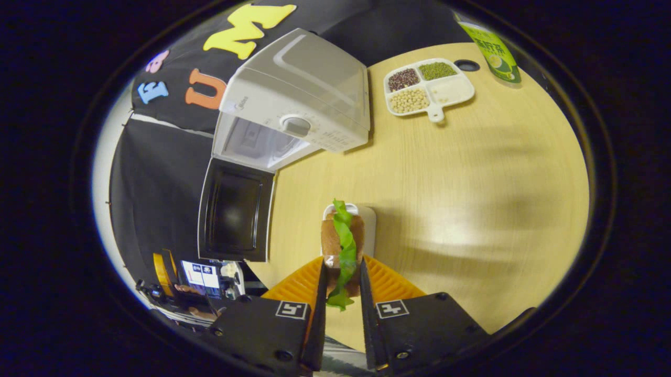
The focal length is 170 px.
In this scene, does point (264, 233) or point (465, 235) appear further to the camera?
point (264, 233)

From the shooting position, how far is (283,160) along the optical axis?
1.514 ft

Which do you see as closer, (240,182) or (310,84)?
(310,84)

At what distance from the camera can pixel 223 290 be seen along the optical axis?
1.530 m

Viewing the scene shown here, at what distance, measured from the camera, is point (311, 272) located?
0.362ft

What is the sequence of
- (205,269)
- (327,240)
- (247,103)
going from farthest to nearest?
(205,269), (247,103), (327,240)

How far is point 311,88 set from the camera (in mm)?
190

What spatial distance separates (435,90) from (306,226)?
406 mm

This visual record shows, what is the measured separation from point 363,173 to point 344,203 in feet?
0.501

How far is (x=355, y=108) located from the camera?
25.4 cm

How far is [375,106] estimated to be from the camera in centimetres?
29.2

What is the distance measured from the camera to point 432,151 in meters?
0.195

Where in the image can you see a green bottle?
[493,50]

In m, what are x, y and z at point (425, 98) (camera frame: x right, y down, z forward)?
(0.140, -0.167, 0.199)

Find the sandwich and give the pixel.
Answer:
(342, 245)

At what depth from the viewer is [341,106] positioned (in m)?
0.227

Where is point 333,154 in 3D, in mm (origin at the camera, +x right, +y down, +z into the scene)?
(-8, -94, 358)

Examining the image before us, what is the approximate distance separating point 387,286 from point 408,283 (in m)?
0.015

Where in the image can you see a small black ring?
(466, 65)

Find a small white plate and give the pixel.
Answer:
(367, 225)

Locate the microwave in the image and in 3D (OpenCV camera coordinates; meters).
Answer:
(299, 89), at (-0.049, -0.152, 0.177)

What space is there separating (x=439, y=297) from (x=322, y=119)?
0.239 metres
